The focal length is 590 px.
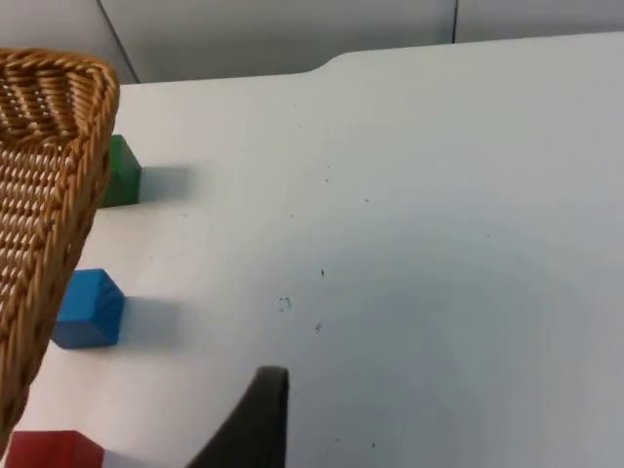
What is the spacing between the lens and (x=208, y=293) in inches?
21.26

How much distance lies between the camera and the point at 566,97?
2.038ft

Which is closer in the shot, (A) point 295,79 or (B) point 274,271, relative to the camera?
(B) point 274,271

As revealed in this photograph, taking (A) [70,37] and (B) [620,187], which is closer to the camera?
(B) [620,187]

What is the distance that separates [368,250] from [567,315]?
175mm

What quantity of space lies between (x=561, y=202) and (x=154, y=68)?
0.52 m

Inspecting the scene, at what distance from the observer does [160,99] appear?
0.69 metres

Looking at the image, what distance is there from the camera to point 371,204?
574 mm

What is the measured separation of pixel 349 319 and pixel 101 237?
26.3 centimetres

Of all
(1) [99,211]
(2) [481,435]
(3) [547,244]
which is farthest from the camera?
(1) [99,211]

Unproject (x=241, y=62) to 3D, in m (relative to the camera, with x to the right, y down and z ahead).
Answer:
(-0.089, -0.240, 0.759)

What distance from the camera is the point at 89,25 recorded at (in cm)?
72.3

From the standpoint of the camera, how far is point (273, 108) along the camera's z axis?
2.171ft

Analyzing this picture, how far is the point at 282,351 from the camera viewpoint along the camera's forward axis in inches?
19.68

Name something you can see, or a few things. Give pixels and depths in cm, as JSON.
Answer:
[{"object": "basket", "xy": [39, 186], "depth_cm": 37.2}, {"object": "green cube", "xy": [122, 175], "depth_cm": 57.9}]

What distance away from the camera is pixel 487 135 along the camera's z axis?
23.81 inches

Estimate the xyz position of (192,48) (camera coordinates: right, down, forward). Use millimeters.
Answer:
(-147, -252, 743)

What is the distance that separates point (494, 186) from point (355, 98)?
186 mm
